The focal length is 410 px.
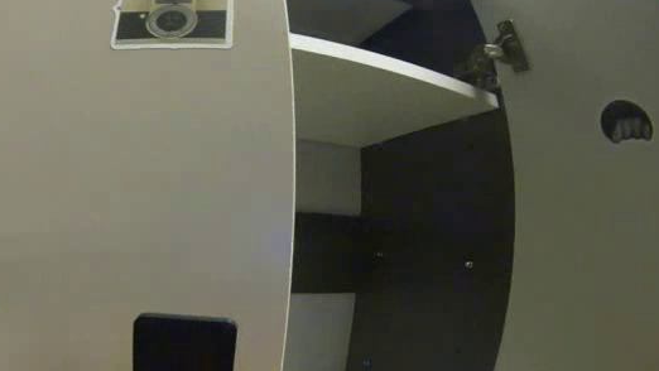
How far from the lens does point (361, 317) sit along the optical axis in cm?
54.5

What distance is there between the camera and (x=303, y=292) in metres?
0.51

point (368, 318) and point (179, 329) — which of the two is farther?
point (368, 318)

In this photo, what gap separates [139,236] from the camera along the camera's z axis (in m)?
0.15

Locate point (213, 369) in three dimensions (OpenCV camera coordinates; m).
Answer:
(-0.032, 0.063, 0.106)

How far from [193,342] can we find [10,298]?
87 mm

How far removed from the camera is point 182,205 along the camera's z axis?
159 mm

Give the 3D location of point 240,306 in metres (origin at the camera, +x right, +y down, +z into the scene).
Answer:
(-0.037, 0.059, 0.163)

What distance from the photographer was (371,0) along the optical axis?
519mm

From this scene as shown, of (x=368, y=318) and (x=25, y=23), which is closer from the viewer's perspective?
(x=25, y=23)

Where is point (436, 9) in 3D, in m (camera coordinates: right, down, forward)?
(0.156, -0.249, 0.457)

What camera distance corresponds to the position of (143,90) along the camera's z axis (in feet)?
0.53

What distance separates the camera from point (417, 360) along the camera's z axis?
0.43 meters

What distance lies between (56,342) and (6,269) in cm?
4.1

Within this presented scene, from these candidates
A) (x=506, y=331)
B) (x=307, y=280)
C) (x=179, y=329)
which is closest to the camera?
(x=179, y=329)

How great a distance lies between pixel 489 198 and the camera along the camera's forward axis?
388 mm

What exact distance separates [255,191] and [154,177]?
4.4 cm

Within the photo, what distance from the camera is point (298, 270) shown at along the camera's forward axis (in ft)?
1.67

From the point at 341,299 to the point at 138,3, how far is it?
47.8 cm

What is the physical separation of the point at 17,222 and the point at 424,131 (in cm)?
44.2

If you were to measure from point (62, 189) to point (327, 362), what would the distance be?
48.7 cm

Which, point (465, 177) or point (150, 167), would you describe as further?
point (465, 177)

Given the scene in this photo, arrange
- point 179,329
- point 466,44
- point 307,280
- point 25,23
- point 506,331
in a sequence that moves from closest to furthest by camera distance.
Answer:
point 179,329, point 25,23, point 506,331, point 466,44, point 307,280
